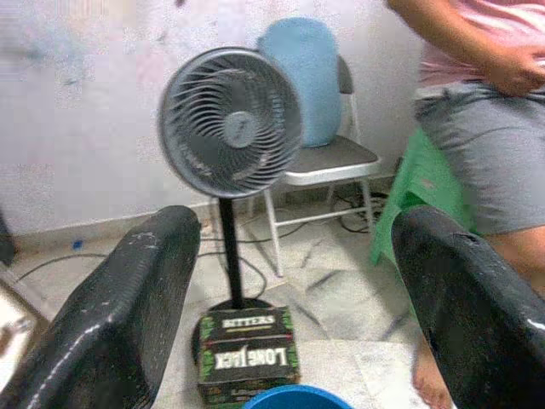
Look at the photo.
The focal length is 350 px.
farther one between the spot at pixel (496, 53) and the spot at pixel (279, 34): The spot at pixel (279, 34).
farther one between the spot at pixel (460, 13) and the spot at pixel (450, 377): The spot at pixel (460, 13).
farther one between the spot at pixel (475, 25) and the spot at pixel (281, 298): The spot at pixel (281, 298).
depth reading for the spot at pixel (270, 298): 112 cm.
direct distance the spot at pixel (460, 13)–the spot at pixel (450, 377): 90 cm.
